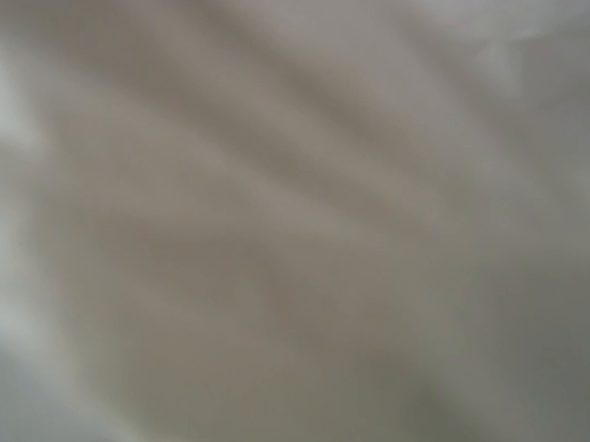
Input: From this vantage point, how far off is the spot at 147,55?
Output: 221 millimeters
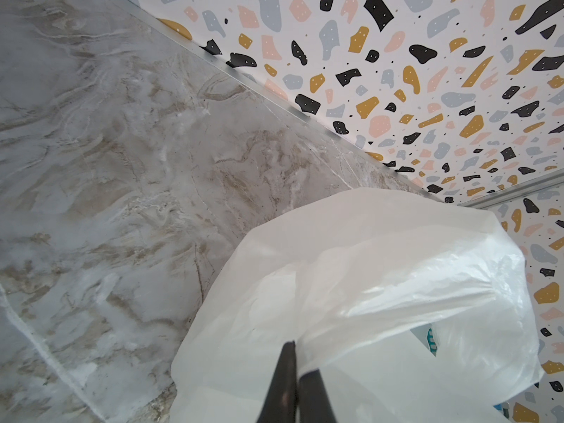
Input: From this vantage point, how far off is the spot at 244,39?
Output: 426 millimeters
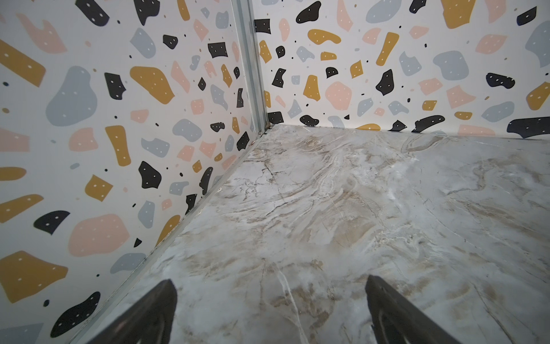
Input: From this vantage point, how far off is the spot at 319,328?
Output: 168 millimeters
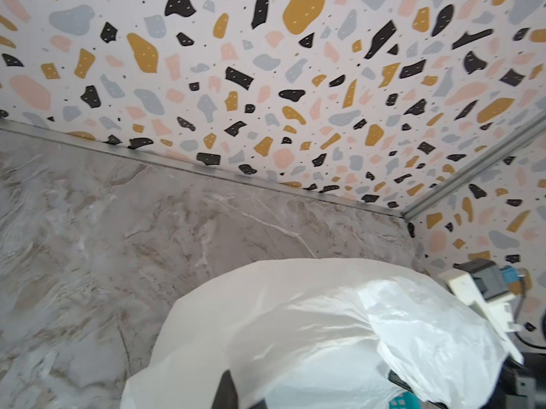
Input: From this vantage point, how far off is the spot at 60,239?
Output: 409 millimeters
